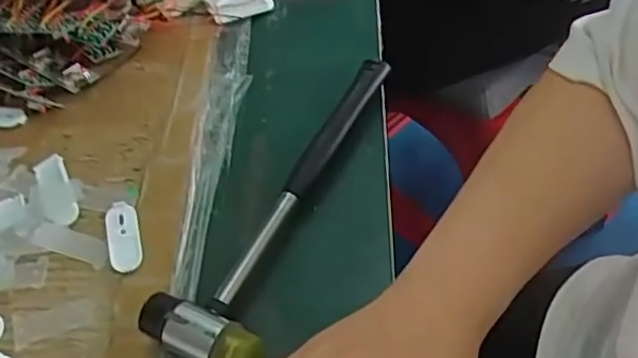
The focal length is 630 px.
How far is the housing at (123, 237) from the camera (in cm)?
41.4
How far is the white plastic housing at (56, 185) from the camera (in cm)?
43.9
